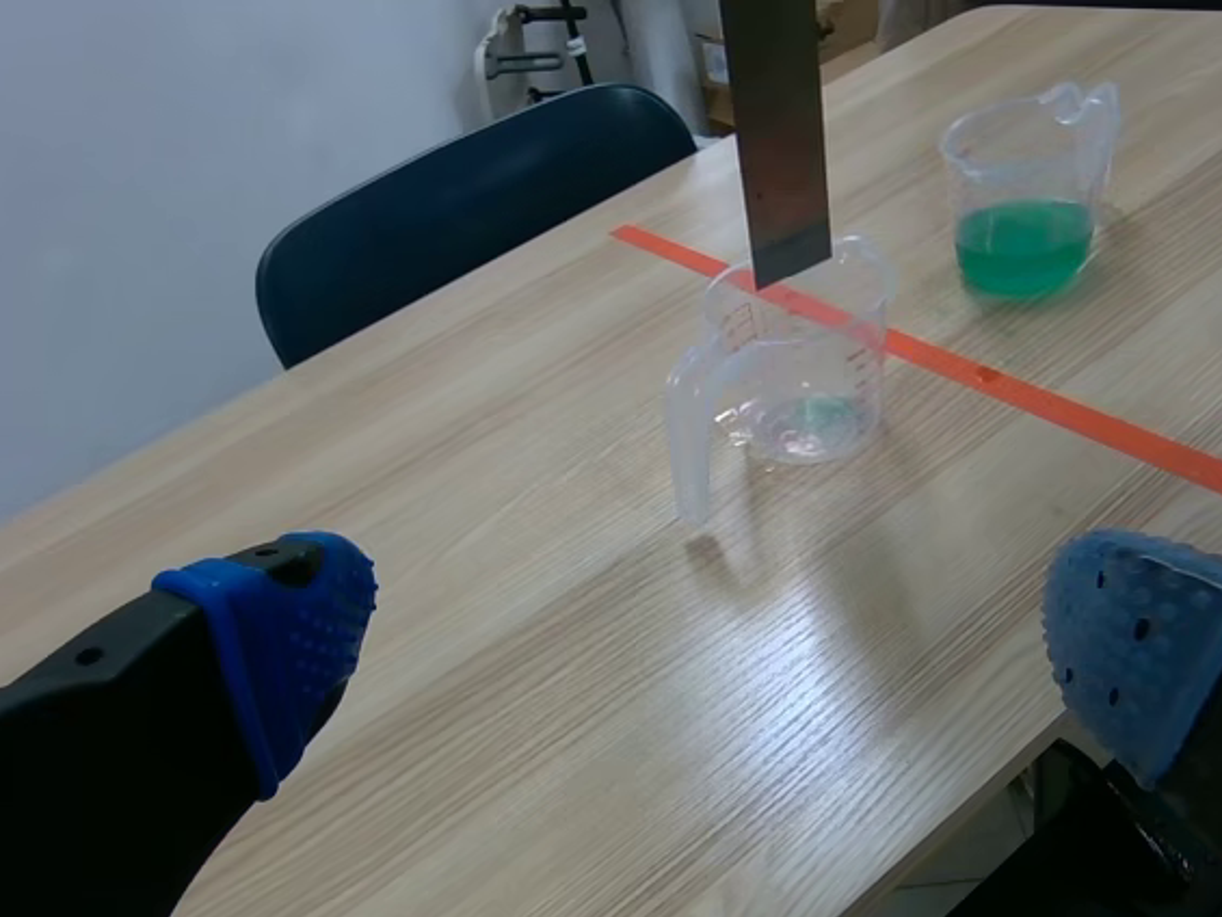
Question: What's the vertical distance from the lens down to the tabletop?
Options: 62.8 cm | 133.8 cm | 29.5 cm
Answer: 29.5 cm

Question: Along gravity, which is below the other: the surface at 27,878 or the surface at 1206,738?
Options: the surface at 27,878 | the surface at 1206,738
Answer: the surface at 1206,738

